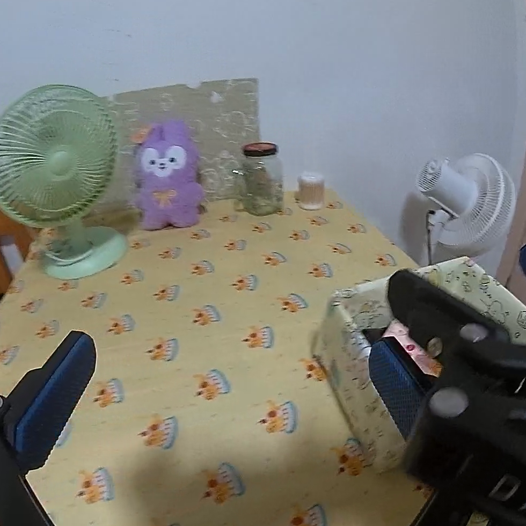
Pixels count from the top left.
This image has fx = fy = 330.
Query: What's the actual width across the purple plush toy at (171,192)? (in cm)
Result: 11 cm
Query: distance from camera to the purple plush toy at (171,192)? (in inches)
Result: 25 in
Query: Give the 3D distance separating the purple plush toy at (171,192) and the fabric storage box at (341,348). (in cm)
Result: 46 cm
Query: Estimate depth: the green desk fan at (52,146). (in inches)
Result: 16 in
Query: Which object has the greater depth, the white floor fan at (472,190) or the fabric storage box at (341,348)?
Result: The white floor fan
